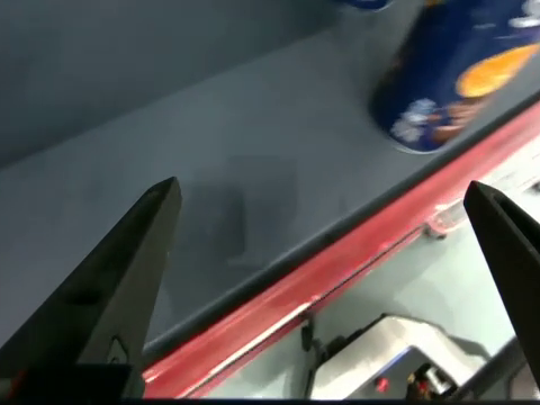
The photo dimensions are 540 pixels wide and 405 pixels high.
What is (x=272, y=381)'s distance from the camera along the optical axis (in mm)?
1049

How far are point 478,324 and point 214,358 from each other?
1.38m

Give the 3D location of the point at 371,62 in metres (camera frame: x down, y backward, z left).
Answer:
(-0.109, -0.284, -0.080)

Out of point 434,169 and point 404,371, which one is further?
point 404,371

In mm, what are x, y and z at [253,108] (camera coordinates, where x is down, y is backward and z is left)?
(-65, -259, 11)

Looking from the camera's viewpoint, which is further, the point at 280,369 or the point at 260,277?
the point at 280,369

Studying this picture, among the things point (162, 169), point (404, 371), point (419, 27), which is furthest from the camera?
point (404, 371)

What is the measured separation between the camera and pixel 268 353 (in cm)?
107.2

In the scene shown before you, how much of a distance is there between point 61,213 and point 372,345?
923mm

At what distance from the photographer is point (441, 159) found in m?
0.26

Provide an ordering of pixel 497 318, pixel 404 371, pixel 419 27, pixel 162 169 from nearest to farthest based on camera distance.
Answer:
pixel 419 27 < pixel 162 169 < pixel 404 371 < pixel 497 318

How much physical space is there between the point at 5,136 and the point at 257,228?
165mm

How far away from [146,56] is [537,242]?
0.863ft

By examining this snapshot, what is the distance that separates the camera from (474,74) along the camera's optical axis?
0.18 meters

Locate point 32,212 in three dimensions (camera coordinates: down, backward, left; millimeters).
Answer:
(6, -221, 135)

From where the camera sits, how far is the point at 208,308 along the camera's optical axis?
205mm

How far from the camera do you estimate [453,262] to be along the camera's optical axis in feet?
4.44

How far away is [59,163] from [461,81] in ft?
0.78

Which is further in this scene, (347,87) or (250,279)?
(347,87)

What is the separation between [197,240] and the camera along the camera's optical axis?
8.68 inches

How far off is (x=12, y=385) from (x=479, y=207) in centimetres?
12.4

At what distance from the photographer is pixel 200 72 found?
0.27 metres

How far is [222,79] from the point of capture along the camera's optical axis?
0.878 feet
